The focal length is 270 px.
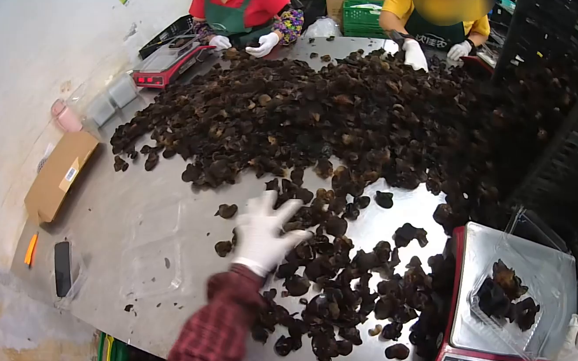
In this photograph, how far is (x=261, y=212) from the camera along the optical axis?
18.61 inches

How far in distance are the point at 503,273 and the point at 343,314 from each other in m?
0.282

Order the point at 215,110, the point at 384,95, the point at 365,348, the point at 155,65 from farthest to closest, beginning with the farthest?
the point at 155,65 → the point at 215,110 → the point at 384,95 → the point at 365,348

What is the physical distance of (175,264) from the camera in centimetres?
54.8

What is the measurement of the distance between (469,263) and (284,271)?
1.125ft

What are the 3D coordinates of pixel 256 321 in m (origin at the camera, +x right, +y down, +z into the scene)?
(-0.062, 0.248, 0.432)

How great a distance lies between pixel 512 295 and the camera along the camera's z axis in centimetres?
29.4

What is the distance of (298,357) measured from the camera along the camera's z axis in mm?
402

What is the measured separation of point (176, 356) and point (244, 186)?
439 millimetres

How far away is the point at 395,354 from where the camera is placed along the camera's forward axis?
366 mm

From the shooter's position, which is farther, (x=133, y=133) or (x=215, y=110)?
(x=133, y=133)

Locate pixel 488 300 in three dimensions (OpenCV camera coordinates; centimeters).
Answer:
(28.6, 16.2, 27.9)

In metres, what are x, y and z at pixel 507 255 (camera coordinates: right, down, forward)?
(0.373, 0.114, 0.336)

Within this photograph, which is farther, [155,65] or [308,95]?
[155,65]

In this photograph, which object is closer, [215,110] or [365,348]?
[365,348]

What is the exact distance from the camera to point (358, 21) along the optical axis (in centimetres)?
212.2

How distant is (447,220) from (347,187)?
237 mm

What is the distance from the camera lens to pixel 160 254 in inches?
22.50

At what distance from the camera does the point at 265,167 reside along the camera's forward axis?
654mm

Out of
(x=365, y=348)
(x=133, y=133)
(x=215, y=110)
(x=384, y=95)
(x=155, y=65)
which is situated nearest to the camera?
(x=365, y=348)

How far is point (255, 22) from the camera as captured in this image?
45.70 inches

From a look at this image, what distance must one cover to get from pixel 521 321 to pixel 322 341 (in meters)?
0.350

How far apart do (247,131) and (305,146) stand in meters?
0.157
